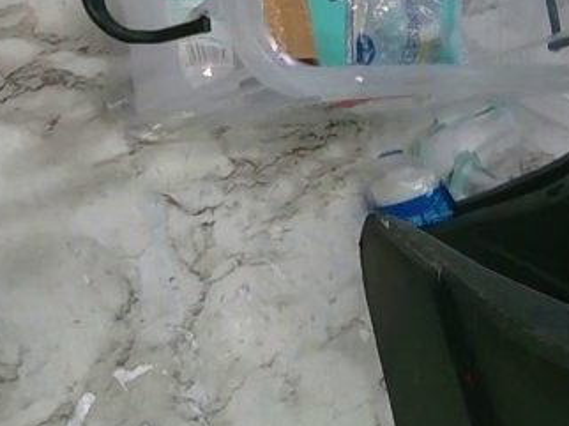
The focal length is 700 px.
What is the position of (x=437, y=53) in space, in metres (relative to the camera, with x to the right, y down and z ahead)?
(0.078, -0.082, 0.363)

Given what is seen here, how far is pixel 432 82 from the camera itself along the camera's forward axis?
24.5 centimetres

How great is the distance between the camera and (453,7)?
0.36m

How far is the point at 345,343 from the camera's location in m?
0.36

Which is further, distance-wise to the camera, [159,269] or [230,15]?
[159,269]

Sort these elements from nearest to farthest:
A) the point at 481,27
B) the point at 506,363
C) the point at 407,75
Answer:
the point at 506,363, the point at 407,75, the point at 481,27

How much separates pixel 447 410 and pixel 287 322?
234mm

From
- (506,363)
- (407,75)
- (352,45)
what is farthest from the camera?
(352,45)

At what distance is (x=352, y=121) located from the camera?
377mm

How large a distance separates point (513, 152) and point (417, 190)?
0.388 ft

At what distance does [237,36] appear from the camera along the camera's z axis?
0.20 meters

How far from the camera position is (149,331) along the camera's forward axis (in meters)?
0.30

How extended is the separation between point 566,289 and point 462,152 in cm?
11.6

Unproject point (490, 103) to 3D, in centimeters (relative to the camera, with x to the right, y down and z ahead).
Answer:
(12.4, -6.7, 43.6)

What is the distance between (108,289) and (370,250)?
0.554ft

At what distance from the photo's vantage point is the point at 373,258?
149mm

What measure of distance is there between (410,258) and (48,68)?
210 millimetres

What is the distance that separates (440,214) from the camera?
1.177ft

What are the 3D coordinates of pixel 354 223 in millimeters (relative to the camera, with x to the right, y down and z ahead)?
(35, 5, 372)

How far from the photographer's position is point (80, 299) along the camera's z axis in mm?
283

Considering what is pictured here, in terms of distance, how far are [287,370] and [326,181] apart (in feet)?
0.32

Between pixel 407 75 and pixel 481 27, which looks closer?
pixel 407 75

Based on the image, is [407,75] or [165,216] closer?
[407,75]
